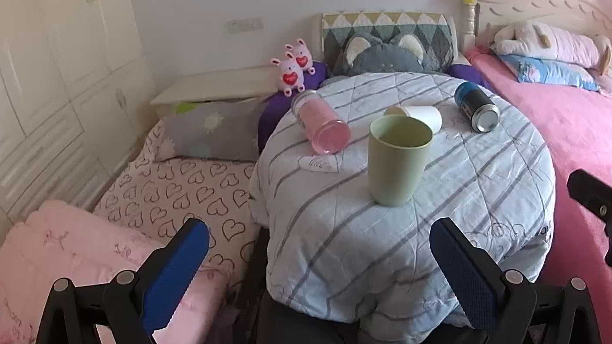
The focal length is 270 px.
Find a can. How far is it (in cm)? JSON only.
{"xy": [474, 103], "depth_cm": 44.1}
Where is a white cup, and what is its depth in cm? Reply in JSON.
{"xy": [428, 115], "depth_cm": 42.5}
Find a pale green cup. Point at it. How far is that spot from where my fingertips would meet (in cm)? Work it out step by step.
Where the fingertips would meet: at (316, 212), depth ≈ 13.1 cm
Pale green cup: at (399, 138), depth ≈ 33.6 cm
Forward = object depth - fingertip depth = 33.6 - 13.1 = 20.5 cm
Right of the fingertips ≈ 10.7 cm
Down from the fingertips ≈ -4.1 cm
Distance = √(forward² + right² + down²) = √(20.5² + 10.7² + (-4.1)²) = 23.5 cm
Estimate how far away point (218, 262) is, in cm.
74.9
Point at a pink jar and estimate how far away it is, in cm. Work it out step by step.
Position in the image: (327, 132)
Edge pixels: (305, 130), (336, 113)
Apparent size = √((336 - 305)² + (130 - 113)²) = 35 px
Real size ≈ 5.9 cm
Distance from the camera = focal length · real size / apparent size = 270 · 5.9 / 35 = 45.5 cm
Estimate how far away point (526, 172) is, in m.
0.339
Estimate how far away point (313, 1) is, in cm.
137.2
